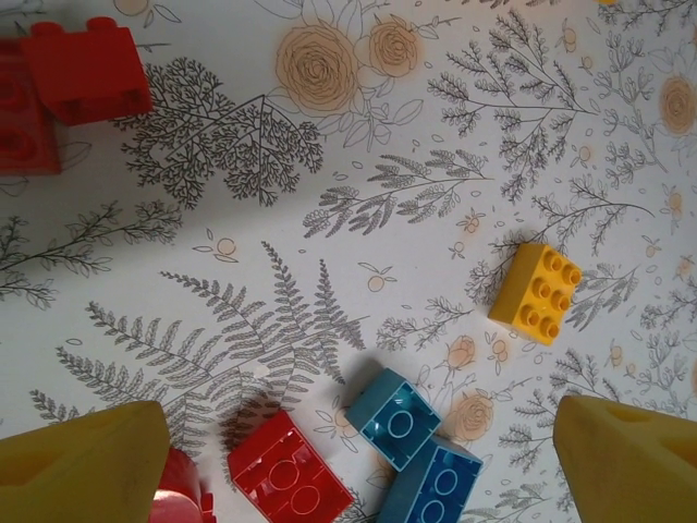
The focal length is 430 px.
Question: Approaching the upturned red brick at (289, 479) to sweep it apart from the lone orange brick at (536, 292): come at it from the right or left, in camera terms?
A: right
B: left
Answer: A: right

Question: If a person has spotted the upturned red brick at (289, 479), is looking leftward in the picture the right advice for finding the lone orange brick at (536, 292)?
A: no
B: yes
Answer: A: no

